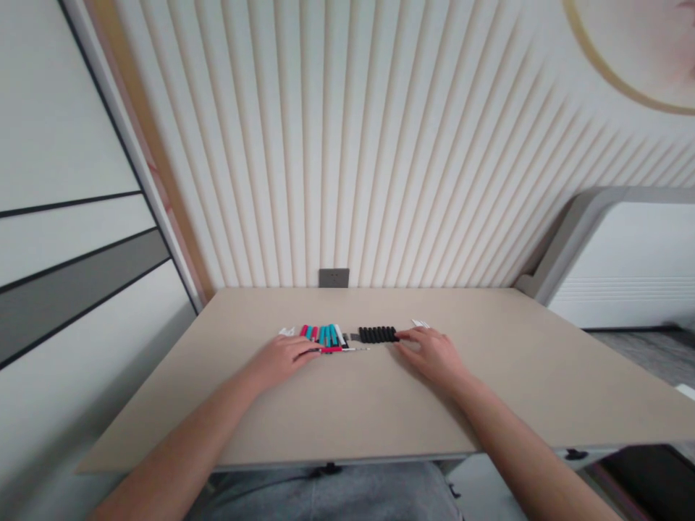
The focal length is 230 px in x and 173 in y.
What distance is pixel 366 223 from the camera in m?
0.59

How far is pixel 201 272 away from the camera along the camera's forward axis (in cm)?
62.7

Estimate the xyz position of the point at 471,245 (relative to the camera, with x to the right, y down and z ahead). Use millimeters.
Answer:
(353, -58, 678)

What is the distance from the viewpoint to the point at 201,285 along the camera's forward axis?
0.66m

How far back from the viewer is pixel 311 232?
1.918 feet

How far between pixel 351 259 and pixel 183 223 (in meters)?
0.44

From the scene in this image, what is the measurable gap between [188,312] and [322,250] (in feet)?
1.48

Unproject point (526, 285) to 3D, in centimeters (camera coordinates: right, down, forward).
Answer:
(55.8, 10.3, 75.4)

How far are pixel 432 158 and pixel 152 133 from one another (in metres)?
0.56

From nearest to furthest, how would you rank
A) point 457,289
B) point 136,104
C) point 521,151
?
1. point 136,104
2. point 521,151
3. point 457,289

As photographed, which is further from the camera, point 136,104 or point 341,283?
point 341,283

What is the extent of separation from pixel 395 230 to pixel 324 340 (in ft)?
1.28

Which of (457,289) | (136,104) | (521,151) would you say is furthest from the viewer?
(457,289)

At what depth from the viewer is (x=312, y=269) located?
0.66 m

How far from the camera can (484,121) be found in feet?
1.53

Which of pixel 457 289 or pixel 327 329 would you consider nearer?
pixel 327 329

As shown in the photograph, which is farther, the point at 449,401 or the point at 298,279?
the point at 298,279

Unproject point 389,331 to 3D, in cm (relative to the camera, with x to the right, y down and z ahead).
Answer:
(9.2, 21.1, 52.6)

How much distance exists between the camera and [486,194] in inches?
22.75

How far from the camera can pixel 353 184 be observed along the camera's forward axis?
0.52 metres

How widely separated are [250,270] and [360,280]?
327mm

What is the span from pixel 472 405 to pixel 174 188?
739mm

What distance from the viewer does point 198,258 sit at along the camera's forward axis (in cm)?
59.8
